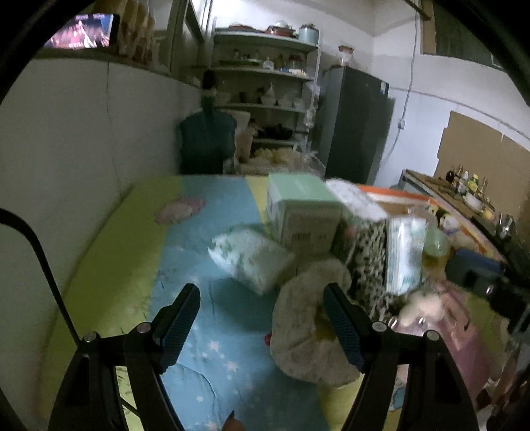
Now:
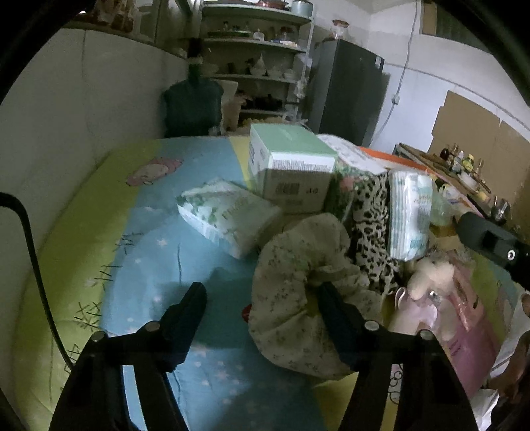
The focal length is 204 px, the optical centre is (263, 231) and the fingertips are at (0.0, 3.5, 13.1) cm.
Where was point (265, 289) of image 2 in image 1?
[283, 320]
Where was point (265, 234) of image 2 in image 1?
[283, 275]
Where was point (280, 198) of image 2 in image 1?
[294, 243]
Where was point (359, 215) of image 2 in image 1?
[360, 258]
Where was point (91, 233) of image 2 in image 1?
[127, 266]
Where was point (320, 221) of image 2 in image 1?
[327, 266]
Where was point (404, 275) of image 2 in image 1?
[398, 306]
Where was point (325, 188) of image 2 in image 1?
[332, 234]
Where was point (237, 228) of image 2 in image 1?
[261, 272]
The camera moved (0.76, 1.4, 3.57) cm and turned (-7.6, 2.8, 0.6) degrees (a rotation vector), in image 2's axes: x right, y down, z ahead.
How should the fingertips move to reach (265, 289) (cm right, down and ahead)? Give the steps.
Same point in image 1: (283, 320)
Lens distortion: small
Without the rotation = (283, 320) rotated by (7.6, -2.8, -0.6) degrees = (273, 289)
Parallax in x = 273 - 265 = 8 px, too small to triangulate
Estimated depth ~ 11.5 cm
Right of the camera ~ 0.2 cm
Down from the camera ~ 3.4 cm
From the fingertips = (right, down, depth) - fingertips = (0.2, 3.4, 11.5) - (0.0, 3.5, 13.1) = (0.2, -0.1, -1.6) cm
Between the fingers? yes
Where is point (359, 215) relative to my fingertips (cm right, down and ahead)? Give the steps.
Same point in image 1: (360, 258)
Lens distortion: too large to triangulate
Estimated depth ~ 14.4 cm
Right of the camera ~ 7.4 cm
Down from the camera ~ -1.2 cm
From the fingertips = (right, down, depth) - fingertips = (7.4, -1.2, 14.4) - (0.0, 3.5, 13.1) = (7.4, -4.7, 1.3) cm
Between the fingers? no
